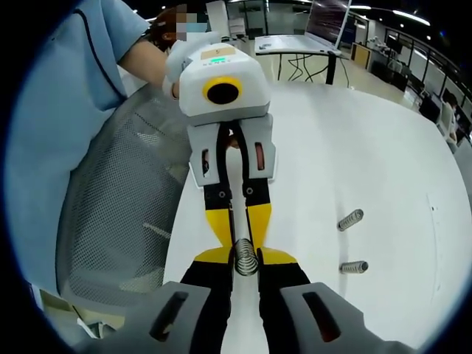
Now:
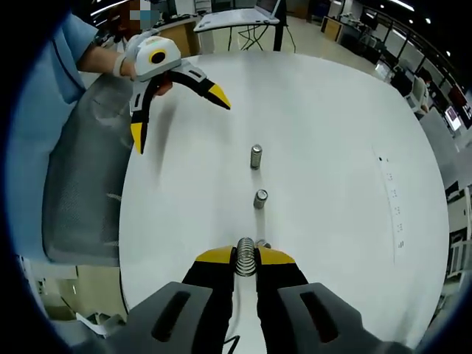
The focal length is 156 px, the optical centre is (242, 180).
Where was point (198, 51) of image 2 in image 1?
hidden
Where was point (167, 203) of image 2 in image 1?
hidden
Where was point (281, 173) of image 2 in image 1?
[363, 231]
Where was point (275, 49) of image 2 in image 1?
[327, 82]
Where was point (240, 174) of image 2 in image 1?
[326, 233]
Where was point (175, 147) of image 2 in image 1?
hidden
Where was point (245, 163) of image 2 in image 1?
[331, 220]
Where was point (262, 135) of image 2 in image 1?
[345, 188]
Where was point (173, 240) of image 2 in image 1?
[244, 304]
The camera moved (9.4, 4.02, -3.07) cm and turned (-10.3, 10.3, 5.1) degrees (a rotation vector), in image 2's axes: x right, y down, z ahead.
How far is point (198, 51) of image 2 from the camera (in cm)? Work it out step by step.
Match in image 1: hidden, so can't triangulate
Depth ~ 162.6 cm
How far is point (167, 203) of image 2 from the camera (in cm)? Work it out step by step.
Match in image 1: hidden, so can't triangulate
Depth ~ 23.9 cm
